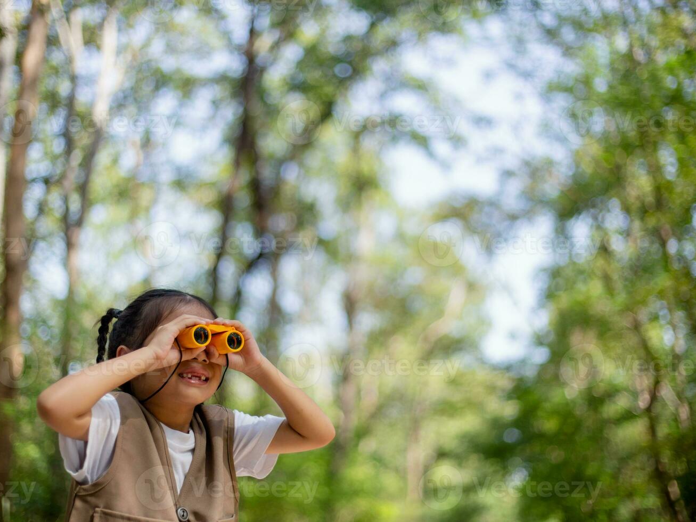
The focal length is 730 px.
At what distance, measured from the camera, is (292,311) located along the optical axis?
14.4m

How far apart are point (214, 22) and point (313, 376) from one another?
20.8ft

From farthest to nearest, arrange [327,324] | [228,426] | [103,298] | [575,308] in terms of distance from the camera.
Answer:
[327,324] → [103,298] → [575,308] → [228,426]

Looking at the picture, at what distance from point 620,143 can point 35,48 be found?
5.59 m

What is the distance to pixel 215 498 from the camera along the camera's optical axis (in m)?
1.49

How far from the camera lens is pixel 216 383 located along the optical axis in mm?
1552

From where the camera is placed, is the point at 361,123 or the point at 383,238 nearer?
the point at 361,123

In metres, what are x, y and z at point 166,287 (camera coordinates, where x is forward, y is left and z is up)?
(1.85, 0.46, -0.07)

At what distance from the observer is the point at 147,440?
1.42 meters

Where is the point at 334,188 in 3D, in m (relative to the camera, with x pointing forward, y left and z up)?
(14.18, 0.27, 1.41)

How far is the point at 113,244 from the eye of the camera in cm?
1459

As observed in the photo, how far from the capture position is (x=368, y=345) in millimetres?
18026

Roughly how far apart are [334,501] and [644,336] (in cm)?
507

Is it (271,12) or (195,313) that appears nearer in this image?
(195,313)

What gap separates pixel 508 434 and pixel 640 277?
254cm

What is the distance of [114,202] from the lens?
13586 mm

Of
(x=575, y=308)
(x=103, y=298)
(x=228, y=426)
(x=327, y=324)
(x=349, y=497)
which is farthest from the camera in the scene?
(x=327, y=324)

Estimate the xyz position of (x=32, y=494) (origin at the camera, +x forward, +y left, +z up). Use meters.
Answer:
(6.28, 2.73, -2.02)

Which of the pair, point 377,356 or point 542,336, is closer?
point 542,336

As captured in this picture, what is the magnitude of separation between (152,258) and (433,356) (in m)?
7.73

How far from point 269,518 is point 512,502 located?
8.70 meters

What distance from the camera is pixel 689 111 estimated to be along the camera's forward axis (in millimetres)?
5838

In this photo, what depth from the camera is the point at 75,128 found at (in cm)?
994
